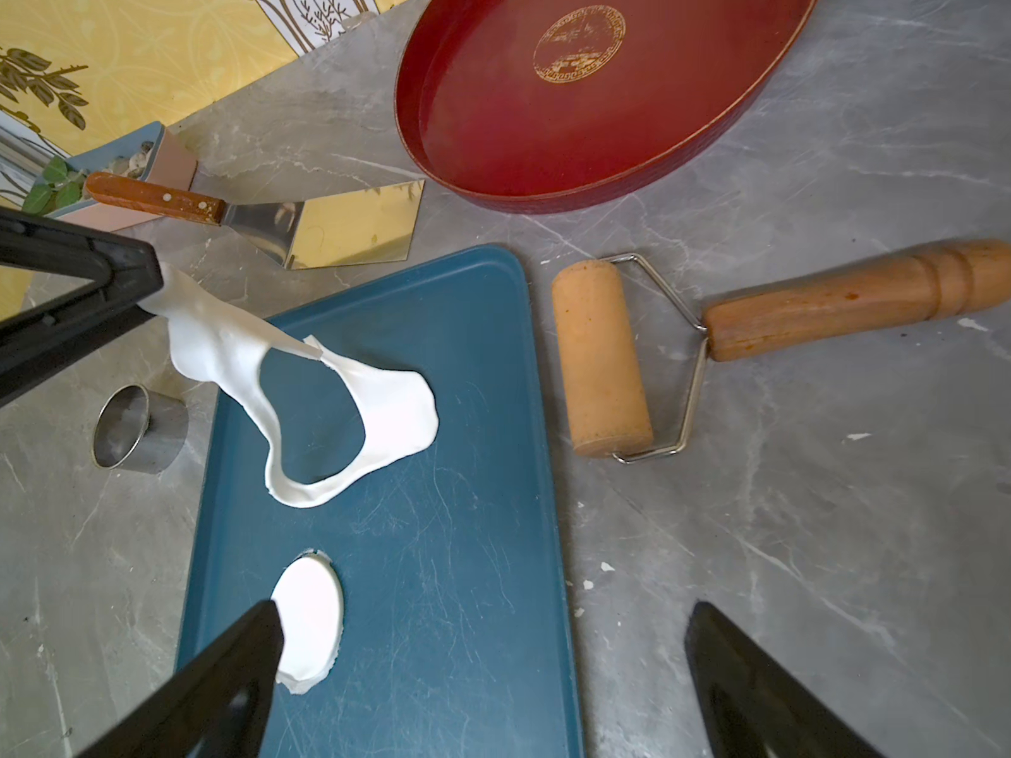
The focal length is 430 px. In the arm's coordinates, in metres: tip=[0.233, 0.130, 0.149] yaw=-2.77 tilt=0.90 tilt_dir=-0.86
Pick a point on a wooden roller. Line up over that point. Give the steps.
Wooden roller: pixel (945, 280)
Going straight down, the gripper lands at: (585, 587)
Error right in the image: about 0.163 m
Error up in the image: about 0.115 m
Image right, in the arm's axes = (cos(yaw), sin(yaw)) = (cos(-2.77), sin(-2.77)) = (-0.932, -0.363)
Image up, in the arm's axes = (-sin(yaw), cos(yaw)) = (0.363, -0.932)
Move = error right * image right + error up * image up = 0.163 * (-0.932, -0.363) + 0.115 * (0.363, -0.932) = (-0.110, -0.166) m
New position = tip + move = (0.233, 0.130) + (-0.110, -0.166) = (0.123, -0.036) m
Length of the move = sqrt((-0.110)^2 + (-0.166)^2) = 0.199 m
Lined up already (within 0.02 m)? 0.199 >= 0.02, so no
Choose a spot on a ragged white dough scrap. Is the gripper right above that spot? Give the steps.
Ragged white dough scrap: pixel (309, 598)
Going straight down, the gripper lands at: (585, 587)
Error right in the image: about -0.170 m
Error up in the image: about -0.010 m
Image right, in the arm's axes = (cos(yaw), sin(yaw)) = (cos(-2.77), sin(-2.77)) = (-0.932, -0.363)
Image up, in the arm's axes = (-sin(yaw), cos(yaw)) = (0.363, -0.932)
Move = error right * image right + error up * image up = -0.170 * (-0.932, -0.363) + (-0.010) * (0.363, -0.932) = (0.155, 0.071) m
New position = tip + move = (0.233, 0.130) + (0.155, 0.071) = (0.388, 0.201) m
Length of the move = sqrt(0.155^2 + 0.071^2) = 0.170 m
Lined up (within 0.02 m)? 0.170 >= 0.02, so no
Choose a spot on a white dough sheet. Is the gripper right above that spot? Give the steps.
White dough sheet: pixel (220, 340)
Going straight down, the gripper lands at: (585, 587)
Error right in the image: about -0.121 m
Error up in the image: about 0.092 m
Image right, in the arm's axes = (cos(yaw), sin(yaw)) = (cos(-2.77), sin(-2.77)) = (-0.932, -0.363)
Image up, in the arm's axes = (-sin(yaw), cos(yaw)) = (0.363, -0.932)
Move = error right * image right + error up * image up = -0.121 * (-0.932, -0.363) + 0.092 * (0.363, -0.932) = (0.146, -0.042) m
New position = tip + move = (0.233, 0.130) + (0.146, -0.042) = (0.379, 0.088) m
Length of the move = sqrt(0.146^2 + (-0.042)^2) = 0.152 m
Lined up (within 0.02 m)? 0.152 >= 0.02, so no
